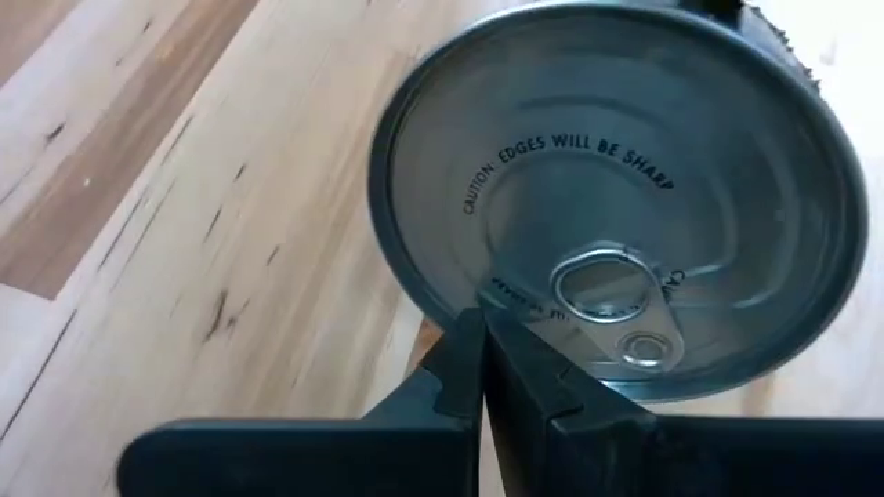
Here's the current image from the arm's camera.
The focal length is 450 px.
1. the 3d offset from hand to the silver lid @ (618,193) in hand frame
2.7 cm to the right, 3.4 cm up and 0.1 cm back
